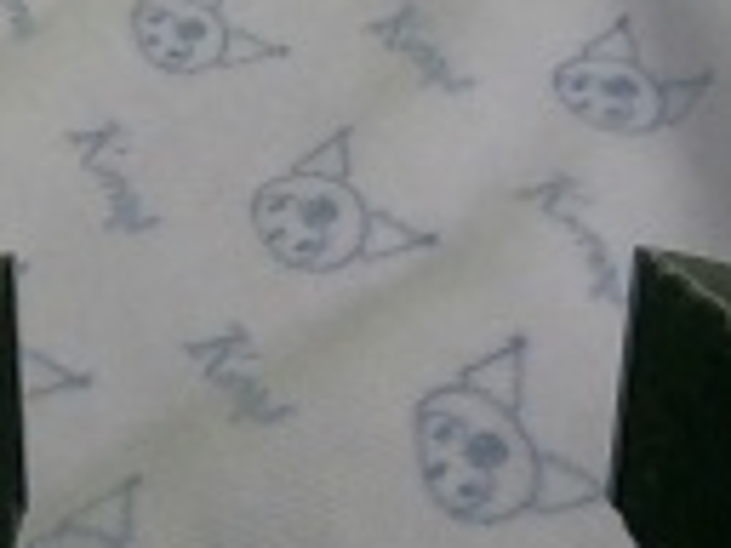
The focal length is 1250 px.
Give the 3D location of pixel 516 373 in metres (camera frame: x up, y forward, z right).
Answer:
(-0.015, 0.189, 0.022)

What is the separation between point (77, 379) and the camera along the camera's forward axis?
0.616ft

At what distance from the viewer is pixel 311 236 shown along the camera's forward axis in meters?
0.207

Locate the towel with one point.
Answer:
[128,134]

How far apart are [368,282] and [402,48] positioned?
0.055 meters

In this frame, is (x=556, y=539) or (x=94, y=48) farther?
(x=94, y=48)

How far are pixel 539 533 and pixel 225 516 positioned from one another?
43mm

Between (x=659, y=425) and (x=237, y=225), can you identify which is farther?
(x=237, y=225)

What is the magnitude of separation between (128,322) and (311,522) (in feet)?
0.149

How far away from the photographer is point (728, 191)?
0.684ft

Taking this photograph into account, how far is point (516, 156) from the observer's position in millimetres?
217

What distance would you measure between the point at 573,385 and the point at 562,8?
0.085 meters

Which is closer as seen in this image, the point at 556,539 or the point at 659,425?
the point at 659,425

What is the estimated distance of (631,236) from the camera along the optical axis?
0.207 m

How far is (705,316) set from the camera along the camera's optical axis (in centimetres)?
9.6

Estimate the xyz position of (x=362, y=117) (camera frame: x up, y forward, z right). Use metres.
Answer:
(0.028, 0.222, -0.001)

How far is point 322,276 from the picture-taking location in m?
0.202

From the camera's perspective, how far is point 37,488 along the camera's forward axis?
0.176 m
